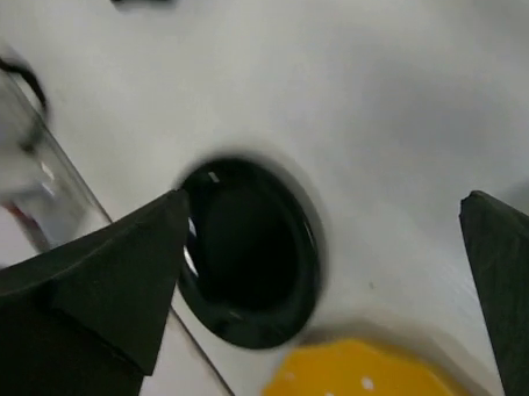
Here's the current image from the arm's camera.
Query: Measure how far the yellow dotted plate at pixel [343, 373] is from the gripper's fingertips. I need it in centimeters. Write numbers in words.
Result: twenty-one centimetres
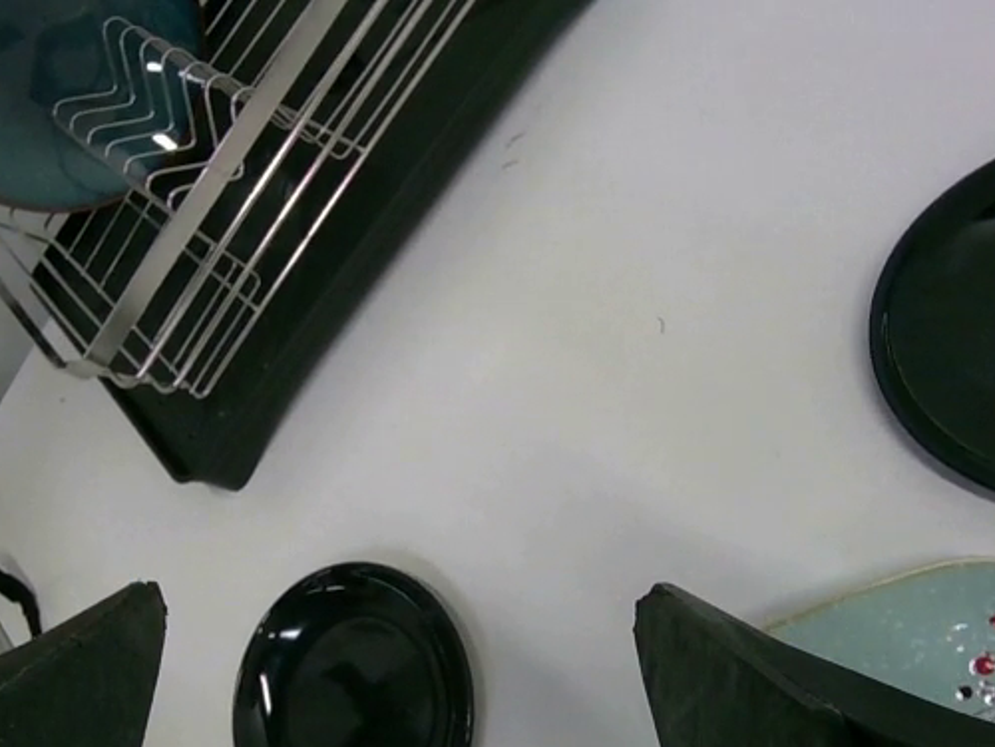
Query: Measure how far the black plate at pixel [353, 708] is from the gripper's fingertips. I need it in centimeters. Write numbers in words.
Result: twenty-seven centimetres
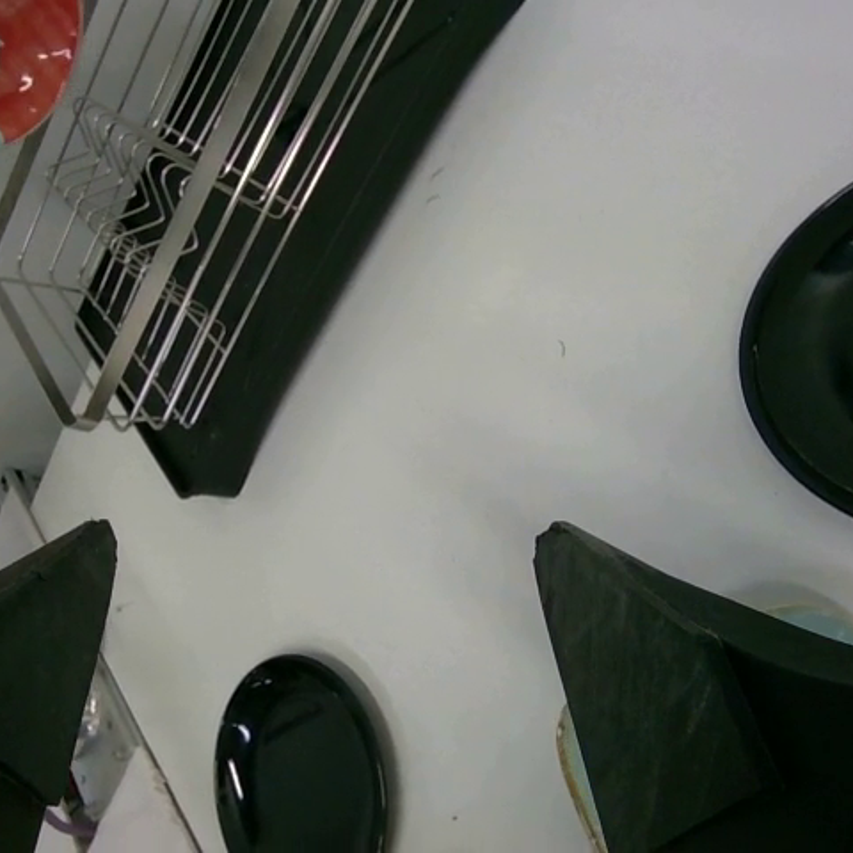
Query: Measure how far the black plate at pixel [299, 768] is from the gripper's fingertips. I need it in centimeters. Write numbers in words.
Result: thirty-three centimetres
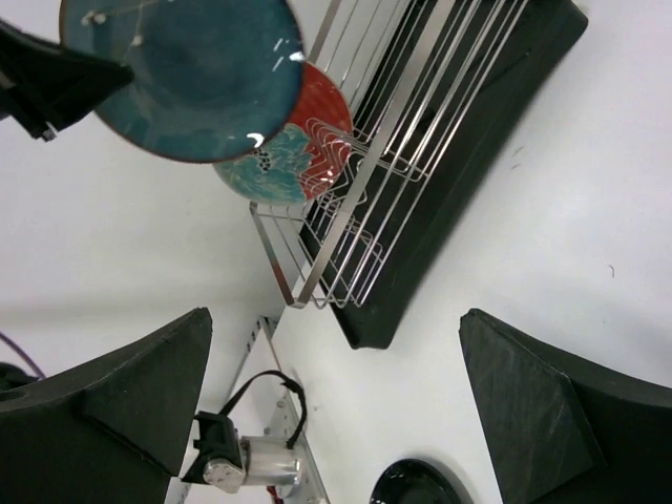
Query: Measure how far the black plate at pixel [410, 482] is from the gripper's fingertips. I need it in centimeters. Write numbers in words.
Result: thirty-three centimetres
